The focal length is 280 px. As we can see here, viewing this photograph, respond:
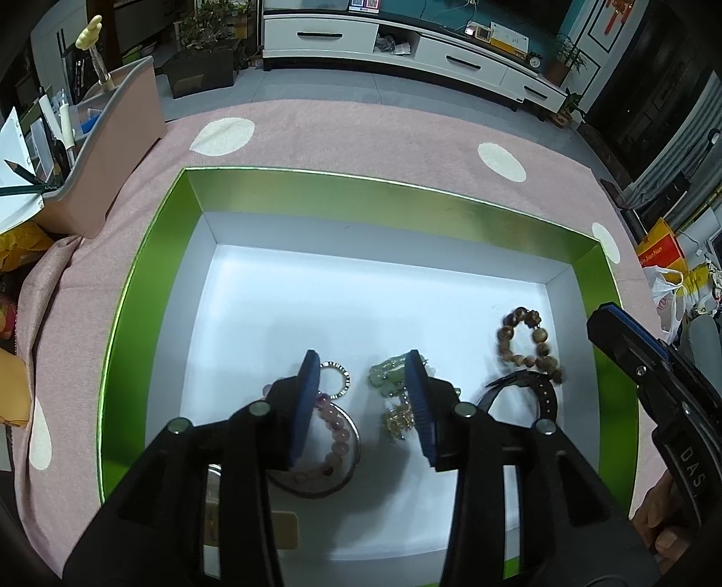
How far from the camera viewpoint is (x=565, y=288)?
18.2 centimetres

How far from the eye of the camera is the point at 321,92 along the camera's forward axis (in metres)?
1.099

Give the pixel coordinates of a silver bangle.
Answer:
[354,456]

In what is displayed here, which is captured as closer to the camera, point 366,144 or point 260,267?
point 260,267

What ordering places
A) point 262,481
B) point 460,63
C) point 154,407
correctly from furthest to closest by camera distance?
point 460,63, point 154,407, point 262,481

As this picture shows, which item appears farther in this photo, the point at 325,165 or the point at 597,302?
the point at 325,165

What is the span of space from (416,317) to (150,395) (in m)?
0.161

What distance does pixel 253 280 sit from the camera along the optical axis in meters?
0.169

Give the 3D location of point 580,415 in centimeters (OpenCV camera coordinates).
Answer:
(16.2, 9.5, 14.0)

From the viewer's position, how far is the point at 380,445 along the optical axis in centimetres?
13.9

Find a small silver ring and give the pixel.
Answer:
(336, 379)

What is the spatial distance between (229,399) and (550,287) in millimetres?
256

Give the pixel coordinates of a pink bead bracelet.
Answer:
(339,440)

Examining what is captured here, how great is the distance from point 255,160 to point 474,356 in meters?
0.241

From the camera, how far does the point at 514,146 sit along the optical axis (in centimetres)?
31.4

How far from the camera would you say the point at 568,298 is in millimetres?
177

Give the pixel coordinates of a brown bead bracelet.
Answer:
(528, 341)

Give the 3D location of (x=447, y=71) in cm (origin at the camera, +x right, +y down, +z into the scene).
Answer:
(51.5, -127.5, 122.4)

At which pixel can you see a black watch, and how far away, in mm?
[542, 393], 151 mm

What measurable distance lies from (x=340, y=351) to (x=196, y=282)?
9.8 cm

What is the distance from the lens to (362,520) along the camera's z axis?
0.380ft

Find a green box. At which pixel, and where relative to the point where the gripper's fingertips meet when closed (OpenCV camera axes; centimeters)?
(149, 253), offset (-9.4, -4.9, -3.4)

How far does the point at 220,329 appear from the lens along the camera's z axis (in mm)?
152
